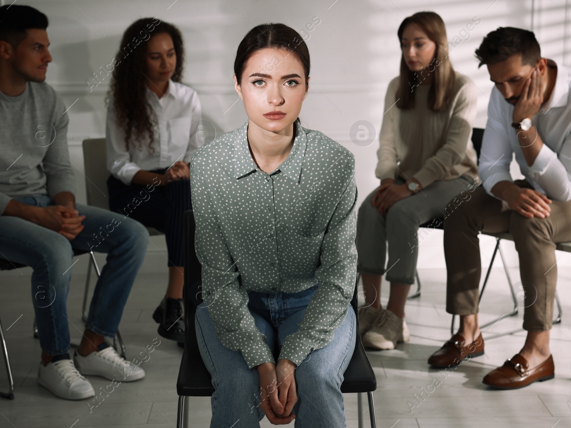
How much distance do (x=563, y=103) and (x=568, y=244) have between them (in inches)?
21.2

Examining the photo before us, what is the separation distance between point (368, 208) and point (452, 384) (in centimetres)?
86

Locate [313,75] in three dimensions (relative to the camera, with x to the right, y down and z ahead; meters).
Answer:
(0.18, -0.87, 3.79)

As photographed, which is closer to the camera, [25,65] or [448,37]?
[25,65]

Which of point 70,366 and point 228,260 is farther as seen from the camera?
point 70,366

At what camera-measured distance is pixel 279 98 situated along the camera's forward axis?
138 cm

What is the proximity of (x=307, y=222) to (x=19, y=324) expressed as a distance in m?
2.05

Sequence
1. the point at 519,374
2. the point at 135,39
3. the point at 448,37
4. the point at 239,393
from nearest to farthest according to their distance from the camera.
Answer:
the point at 239,393, the point at 519,374, the point at 135,39, the point at 448,37

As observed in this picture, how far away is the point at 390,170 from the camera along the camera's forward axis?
9.30 ft

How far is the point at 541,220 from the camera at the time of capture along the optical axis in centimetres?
222

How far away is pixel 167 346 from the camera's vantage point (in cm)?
265

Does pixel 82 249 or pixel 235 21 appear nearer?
pixel 82 249

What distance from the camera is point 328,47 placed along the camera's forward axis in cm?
374

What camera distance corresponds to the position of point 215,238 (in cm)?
146

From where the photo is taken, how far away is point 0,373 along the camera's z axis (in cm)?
238

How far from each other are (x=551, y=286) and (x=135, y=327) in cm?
184

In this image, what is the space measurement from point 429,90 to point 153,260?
2.11 metres

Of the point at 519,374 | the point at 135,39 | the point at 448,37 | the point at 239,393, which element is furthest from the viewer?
the point at 448,37

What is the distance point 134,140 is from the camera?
9.72 feet

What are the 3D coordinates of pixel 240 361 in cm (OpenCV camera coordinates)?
(-10, 33, 136)

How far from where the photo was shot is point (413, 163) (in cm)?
285

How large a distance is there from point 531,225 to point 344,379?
1.20 metres

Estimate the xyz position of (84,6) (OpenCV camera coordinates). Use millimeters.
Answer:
(-1210, -1246, 3620)
